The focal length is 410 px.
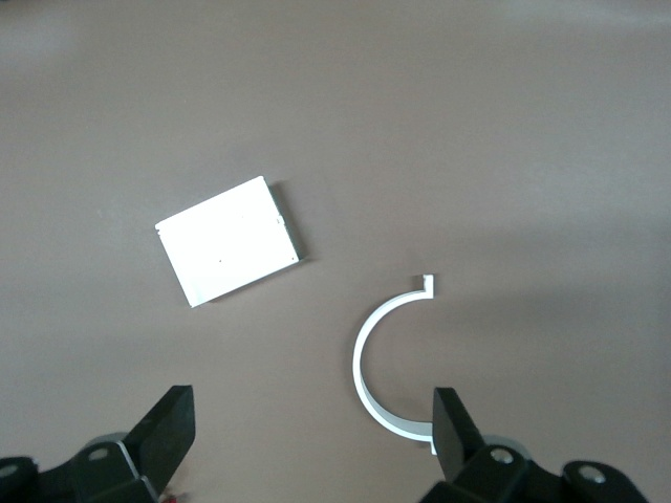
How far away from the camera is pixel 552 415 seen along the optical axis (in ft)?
1.500

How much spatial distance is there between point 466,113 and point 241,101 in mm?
252

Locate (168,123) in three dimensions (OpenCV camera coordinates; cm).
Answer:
(-19.8, -15.4, 46.9)

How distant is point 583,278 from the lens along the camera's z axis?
17.58 inches

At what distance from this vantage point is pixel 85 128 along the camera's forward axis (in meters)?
0.476

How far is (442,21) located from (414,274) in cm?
28.0

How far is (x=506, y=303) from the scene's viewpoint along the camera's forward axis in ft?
1.489

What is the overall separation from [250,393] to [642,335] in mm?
449

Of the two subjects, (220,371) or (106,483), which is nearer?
(106,483)

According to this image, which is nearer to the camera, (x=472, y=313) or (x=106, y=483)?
(x=106, y=483)

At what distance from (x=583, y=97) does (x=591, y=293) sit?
21.4cm

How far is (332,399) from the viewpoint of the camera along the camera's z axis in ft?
1.555

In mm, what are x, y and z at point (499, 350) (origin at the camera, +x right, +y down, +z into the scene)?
(182, 107, 457)

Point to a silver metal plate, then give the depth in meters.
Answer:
(229, 241), 0.433 meters

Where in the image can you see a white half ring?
(358, 367)

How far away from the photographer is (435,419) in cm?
14.8

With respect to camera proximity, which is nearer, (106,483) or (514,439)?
(106,483)

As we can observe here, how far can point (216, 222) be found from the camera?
0.432 meters

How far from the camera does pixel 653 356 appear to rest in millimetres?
446
